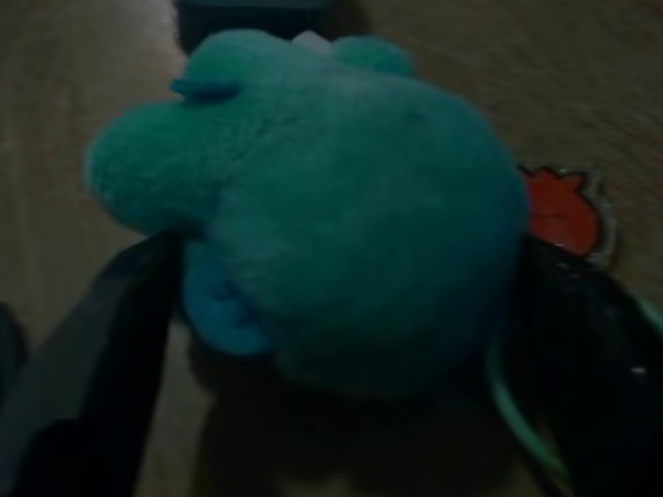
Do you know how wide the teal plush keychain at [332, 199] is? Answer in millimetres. 76 mm
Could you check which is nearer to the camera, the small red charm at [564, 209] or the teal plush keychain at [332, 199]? the teal plush keychain
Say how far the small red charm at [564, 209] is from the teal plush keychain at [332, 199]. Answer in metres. 0.075 m
